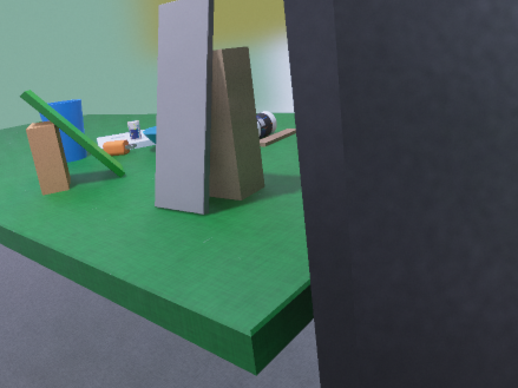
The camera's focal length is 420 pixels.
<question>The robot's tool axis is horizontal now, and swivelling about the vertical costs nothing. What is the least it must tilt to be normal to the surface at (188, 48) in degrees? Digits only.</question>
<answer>15</answer>
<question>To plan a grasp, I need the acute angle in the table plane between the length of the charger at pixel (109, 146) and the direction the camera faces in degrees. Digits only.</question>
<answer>83</answer>
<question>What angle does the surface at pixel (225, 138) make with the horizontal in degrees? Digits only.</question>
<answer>90</answer>
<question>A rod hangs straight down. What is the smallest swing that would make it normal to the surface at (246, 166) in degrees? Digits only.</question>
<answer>90</answer>
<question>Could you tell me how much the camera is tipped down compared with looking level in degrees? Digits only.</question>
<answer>19</answer>
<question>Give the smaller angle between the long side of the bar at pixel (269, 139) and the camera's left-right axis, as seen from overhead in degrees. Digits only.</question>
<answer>56</answer>
